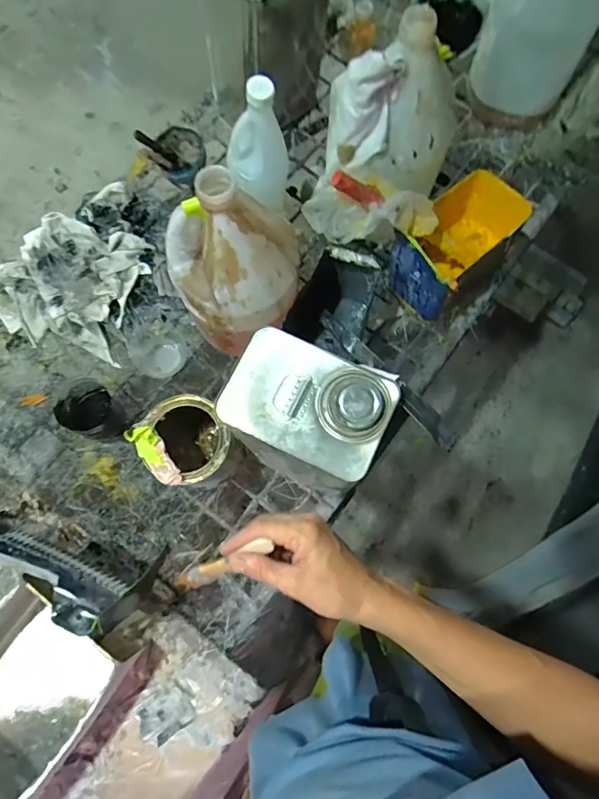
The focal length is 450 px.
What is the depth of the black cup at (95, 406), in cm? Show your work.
Opposite edges: (59, 398), (125, 431)
True size ≈ 10.3 cm
Size in pixels = √((125 − 59)² + (431 − 398)²) = 74 px
Depth = focal length × true size ÷ size in pixels = 450 × 10.3 ÷ 74 = 62.6 cm
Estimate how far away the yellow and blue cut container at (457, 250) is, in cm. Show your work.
Opposite edges: (504, 181), (397, 296)
True size ≈ 23.0 cm
Size in pixels = √((504 − 397)² + (296 − 181)²) = 157 px
Depth = focal length × true size ÷ size in pixels = 450 × 23.0 ÷ 157 = 65.9 cm
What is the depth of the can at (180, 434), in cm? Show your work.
Opposite edges: (157, 403), (215, 484)
True size ≈ 13.0 cm
Size in pixels = √((215 − 157)² + (484 − 403)²) = 100 px
Depth = focal length × true size ÷ size in pixels = 450 × 13.0 ÷ 100 = 58.5 cm
